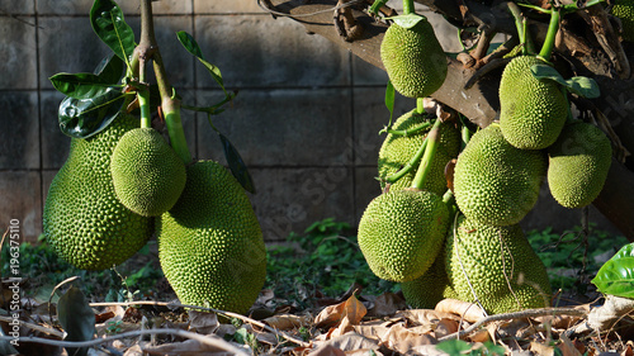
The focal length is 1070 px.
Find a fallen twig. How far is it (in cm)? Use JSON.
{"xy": [214, 311], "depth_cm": 224.4}
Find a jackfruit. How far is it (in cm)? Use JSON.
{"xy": [93, 205], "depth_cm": 229.5}
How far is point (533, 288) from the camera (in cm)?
222.1
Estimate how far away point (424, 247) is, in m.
2.23
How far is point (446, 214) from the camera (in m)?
2.28
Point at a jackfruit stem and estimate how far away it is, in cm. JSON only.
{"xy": [427, 156], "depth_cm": 233.7}
